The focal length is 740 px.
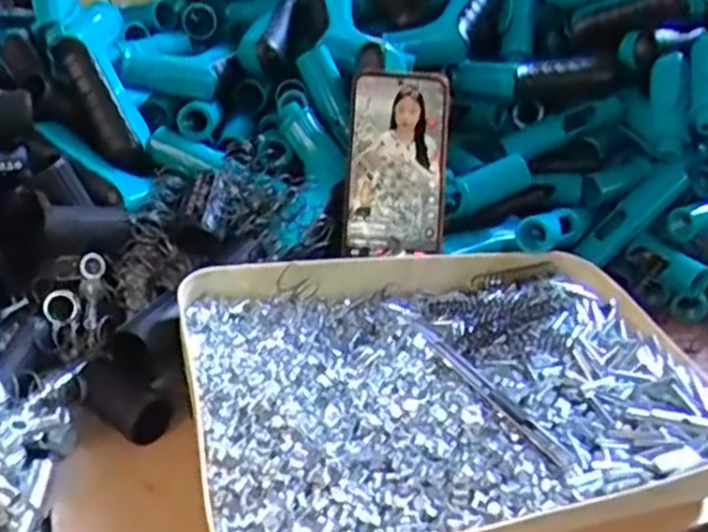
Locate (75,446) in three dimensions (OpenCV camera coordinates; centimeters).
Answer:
(-17.3, 11.2, 45.7)

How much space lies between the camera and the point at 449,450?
404 mm

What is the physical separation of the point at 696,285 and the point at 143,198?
444mm

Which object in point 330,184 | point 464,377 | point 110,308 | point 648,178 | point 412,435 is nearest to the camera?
point 412,435

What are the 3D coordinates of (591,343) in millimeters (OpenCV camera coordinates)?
(165, 54, 514)

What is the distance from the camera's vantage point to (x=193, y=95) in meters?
0.631

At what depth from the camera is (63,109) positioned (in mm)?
606

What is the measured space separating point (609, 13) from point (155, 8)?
1.619ft

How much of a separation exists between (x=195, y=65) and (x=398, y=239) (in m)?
0.241

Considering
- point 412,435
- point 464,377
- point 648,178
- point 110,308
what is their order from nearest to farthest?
point 412,435 < point 464,377 < point 110,308 < point 648,178

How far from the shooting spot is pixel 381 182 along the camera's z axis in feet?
1.949

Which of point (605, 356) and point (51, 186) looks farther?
point (51, 186)

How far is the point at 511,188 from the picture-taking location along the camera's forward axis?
24.74 inches

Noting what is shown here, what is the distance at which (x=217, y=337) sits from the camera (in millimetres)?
478

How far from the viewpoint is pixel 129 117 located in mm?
601

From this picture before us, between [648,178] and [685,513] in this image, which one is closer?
[685,513]

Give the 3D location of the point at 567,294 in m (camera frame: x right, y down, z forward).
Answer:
(0.166, 0.022, 0.572)

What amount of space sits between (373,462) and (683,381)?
22.1cm

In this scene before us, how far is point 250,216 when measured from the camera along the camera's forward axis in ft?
1.769

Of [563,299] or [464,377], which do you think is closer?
[464,377]

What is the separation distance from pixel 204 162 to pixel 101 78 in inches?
4.12

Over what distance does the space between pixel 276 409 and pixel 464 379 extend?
12.2cm

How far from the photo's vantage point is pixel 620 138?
684 millimetres
